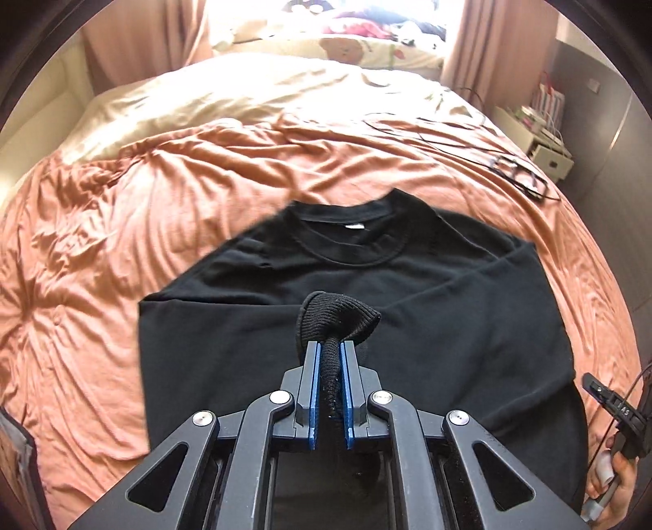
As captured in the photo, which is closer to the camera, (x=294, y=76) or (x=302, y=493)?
(x=302, y=493)

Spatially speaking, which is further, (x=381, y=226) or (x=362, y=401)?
(x=381, y=226)

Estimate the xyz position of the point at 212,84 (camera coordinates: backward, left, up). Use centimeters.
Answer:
(-48.4, 32.7, 56.0)

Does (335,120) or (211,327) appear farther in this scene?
(335,120)

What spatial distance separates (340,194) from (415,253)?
13.3 cm

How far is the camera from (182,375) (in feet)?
0.743

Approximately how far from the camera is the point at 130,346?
0.814 ft

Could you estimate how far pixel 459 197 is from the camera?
35.0cm

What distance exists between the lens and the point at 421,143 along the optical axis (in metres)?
0.425

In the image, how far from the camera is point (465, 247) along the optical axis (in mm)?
323

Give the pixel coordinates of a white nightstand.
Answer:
[546, 142]

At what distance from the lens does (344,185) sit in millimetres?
350

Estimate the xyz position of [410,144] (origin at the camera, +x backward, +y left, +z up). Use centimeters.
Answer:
(-43.1, -16.7, 27.9)

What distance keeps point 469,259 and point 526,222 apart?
17.1cm

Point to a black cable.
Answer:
(518,184)

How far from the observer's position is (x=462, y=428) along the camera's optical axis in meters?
0.057

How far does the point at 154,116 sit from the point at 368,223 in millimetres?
641

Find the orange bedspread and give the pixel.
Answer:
[102,252]

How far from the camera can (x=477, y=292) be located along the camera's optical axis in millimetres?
286

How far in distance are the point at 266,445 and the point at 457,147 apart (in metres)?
0.589
